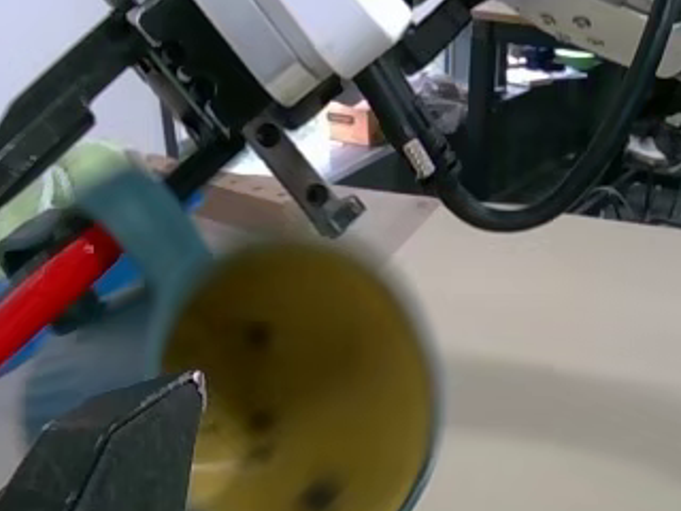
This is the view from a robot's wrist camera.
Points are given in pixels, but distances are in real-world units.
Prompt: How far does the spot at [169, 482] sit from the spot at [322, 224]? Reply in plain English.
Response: 5.8in

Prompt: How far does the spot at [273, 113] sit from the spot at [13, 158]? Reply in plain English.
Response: 2.4in

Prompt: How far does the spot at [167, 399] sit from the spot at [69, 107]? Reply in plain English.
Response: 4.8in

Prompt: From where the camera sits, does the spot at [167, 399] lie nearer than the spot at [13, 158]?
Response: yes

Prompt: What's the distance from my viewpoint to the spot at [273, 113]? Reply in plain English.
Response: The depth is 8.6in.

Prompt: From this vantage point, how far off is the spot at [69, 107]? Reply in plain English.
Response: I'd say 7.7in.

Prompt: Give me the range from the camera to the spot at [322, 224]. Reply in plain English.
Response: Its depth is about 9.3in.

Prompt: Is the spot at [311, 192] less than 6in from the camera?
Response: no

